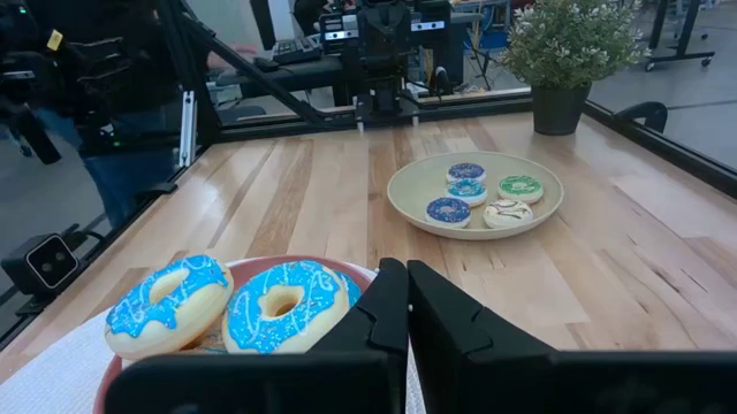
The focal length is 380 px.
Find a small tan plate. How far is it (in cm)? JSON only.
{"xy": [416, 188], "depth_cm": 48.3}
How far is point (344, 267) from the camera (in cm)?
32.4
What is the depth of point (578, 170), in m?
0.498
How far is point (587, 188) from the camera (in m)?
0.457
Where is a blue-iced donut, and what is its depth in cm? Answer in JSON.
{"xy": [173, 305], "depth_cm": 22.8}
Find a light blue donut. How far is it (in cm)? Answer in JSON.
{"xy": [134, 312], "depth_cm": 23.0}
